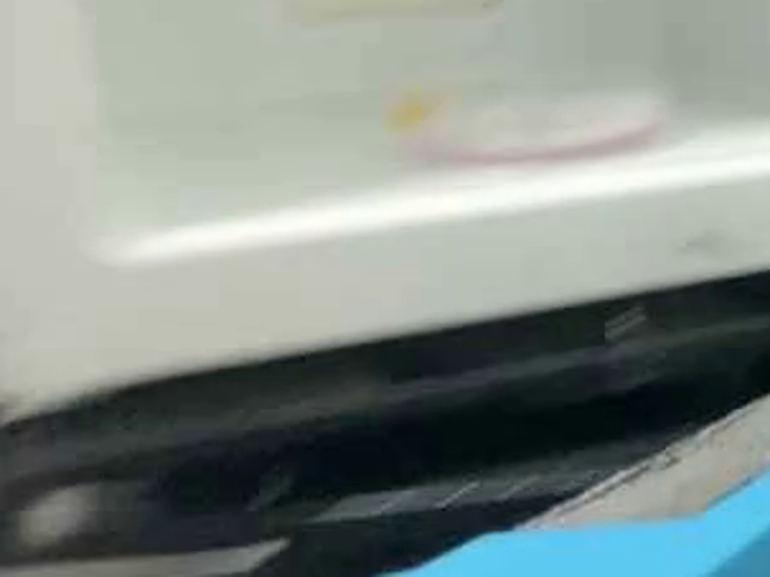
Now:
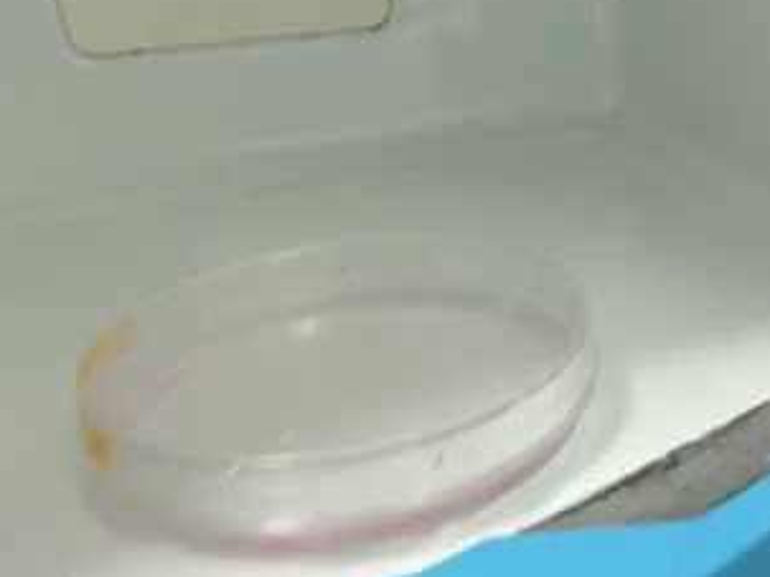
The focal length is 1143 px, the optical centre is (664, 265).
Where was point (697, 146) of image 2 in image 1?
[709, 76]
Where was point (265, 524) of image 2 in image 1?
[491, 150]
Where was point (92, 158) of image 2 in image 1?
[296, 87]
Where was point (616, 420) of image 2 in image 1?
[667, 148]
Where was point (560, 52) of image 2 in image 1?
[613, 24]
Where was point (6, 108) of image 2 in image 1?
[244, 48]
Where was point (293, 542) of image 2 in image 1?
[505, 161]
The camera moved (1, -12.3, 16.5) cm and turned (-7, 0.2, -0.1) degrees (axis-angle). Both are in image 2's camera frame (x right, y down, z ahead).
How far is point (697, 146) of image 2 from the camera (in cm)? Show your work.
In image 1: (709, 76)
Lens distortion: small
With the camera's turn undone = (709, 76) rotated by (7, -0.2, 0.1) degrees = (707, -71)
Disparity in y = -71 − 146 = -217 px
Pixels from centre = -71 − 265 = -336 px
Depth = (focal length × move down − pixels from centre × move ahead) / disparity = (1143 × (-12.3) − (-336) × 16.5) / (-217) = (-14058.9 − (-5544)) / (-217) = -8514.9 / (-217) = 39.2 cm
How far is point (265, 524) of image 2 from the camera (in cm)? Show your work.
In image 1: (491, 150)
Lens distortion: small
With the camera's turn undone = (491, 150) rotated by (7, -0.2, 0.1) degrees = (484, 6)
Disparity in y = 6 − 524 = -518 px
Pixels from centre = 6 − 265 = -259 px
Depth = (focal length × move down − pixels from centre × move ahead) / disparity = (1143 × (-12.3) − (-259) × 16.5) / (-518) = (-14058.9 − (-4273.5)) / (-518) = -9785.4 / (-518) = 18.9 cm
